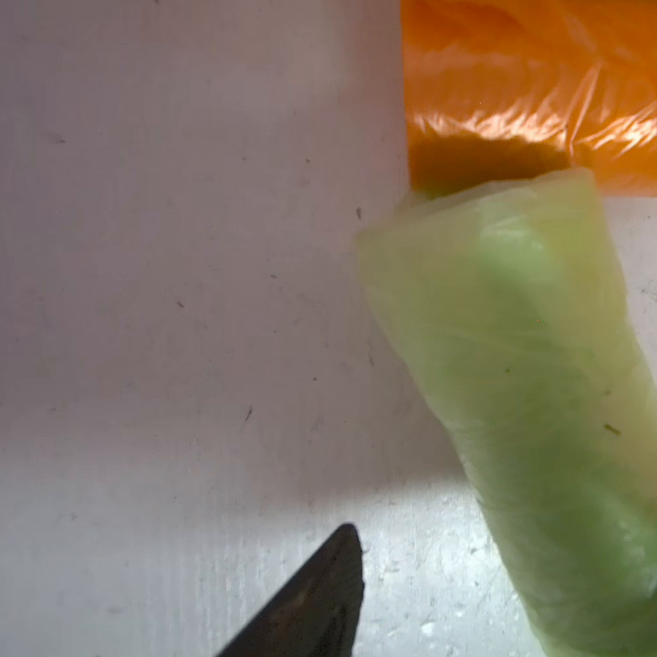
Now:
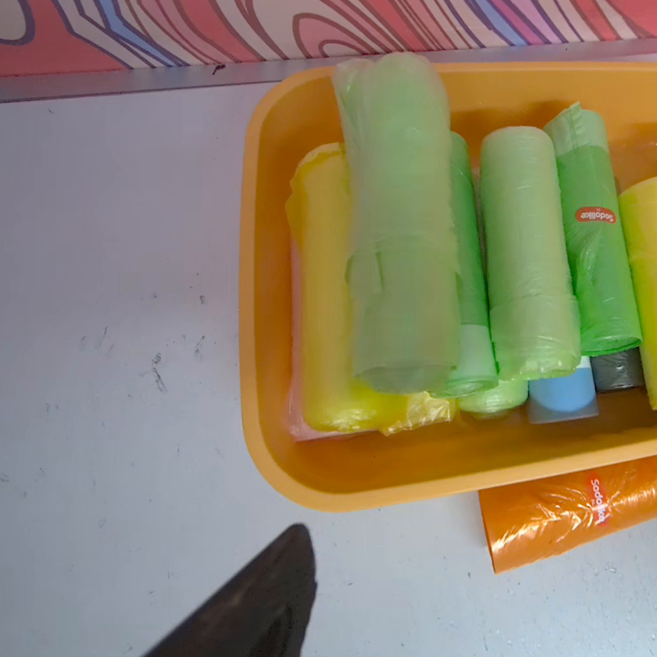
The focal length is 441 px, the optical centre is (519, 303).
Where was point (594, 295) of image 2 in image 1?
out of view
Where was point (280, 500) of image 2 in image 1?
out of view
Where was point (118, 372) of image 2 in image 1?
out of view
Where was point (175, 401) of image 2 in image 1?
out of view
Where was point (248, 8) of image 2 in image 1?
out of view
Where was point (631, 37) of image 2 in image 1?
out of view
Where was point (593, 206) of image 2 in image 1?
out of view
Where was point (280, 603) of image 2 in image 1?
on the gripper
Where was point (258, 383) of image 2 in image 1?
out of view
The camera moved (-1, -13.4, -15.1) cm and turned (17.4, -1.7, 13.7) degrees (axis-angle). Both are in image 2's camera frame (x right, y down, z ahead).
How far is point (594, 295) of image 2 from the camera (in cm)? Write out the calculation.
In image 1: out of view, so can't triangulate
Estimated depth ≈ 25.0 cm
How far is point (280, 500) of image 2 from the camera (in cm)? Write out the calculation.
In image 1: out of view, so can't triangulate
Estimated depth ≈ 26.9 cm
